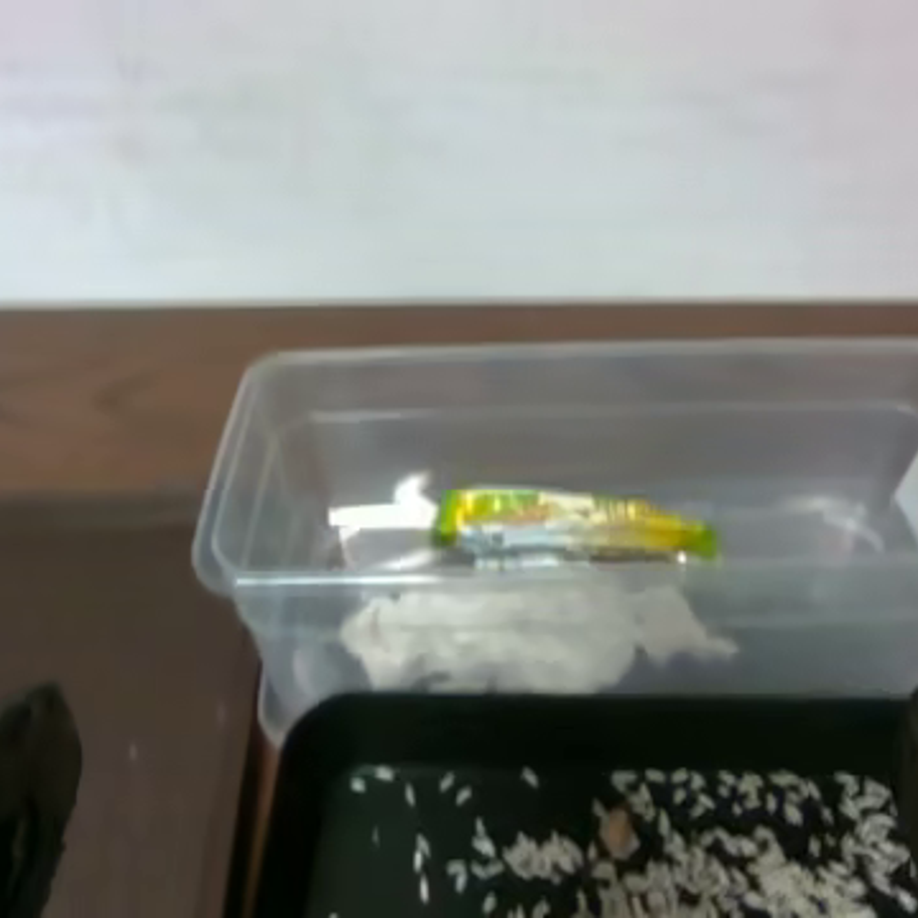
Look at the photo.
- What's the sideways correction so the jaws line up with the yellow-green foil wrapper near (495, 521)?
- right 8 mm
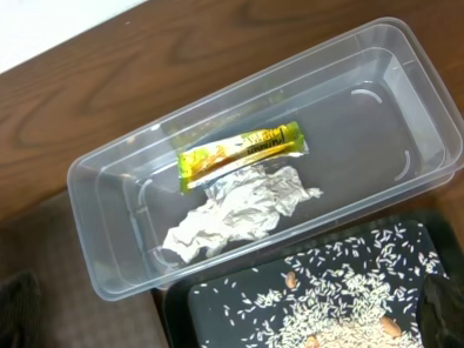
- What's the sideways correction so the jaws line up with the black tray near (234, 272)?
- right 8 mm
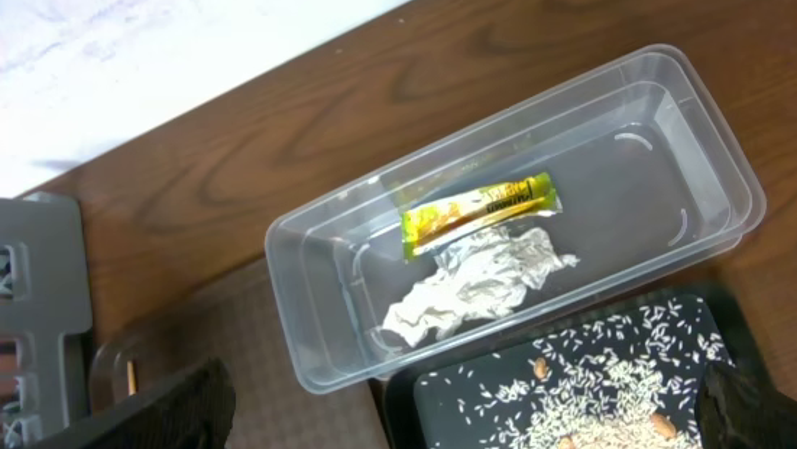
- What's the sideways correction so the jaws line up with the black tray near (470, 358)?
- right 8 mm
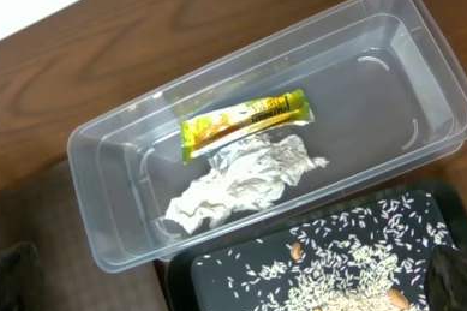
- What's the sideways correction so the jaws line up with the black tray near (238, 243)?
- right 8 mm
